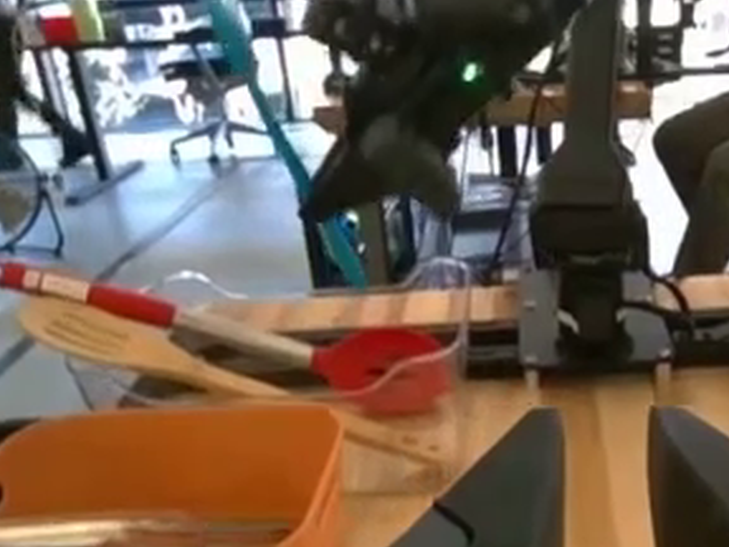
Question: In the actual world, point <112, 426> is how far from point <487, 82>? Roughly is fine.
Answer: 31 centimeters

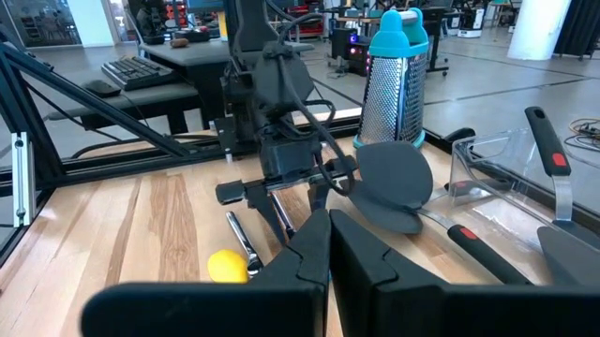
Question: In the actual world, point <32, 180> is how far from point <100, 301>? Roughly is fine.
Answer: 60 centimeters

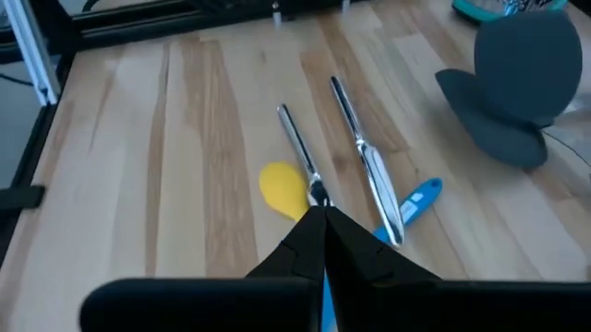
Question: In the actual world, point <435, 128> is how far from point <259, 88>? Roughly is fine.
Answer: 21 centimeters

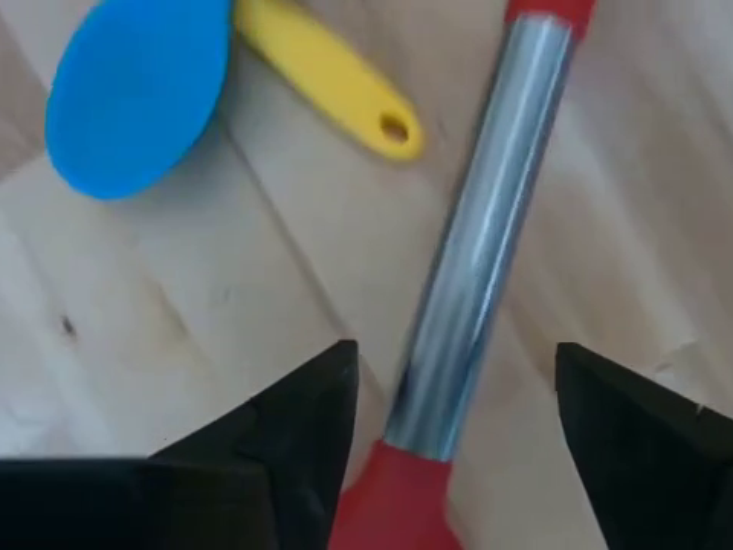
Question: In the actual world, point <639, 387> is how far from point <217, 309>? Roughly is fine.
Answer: 12 centimeters

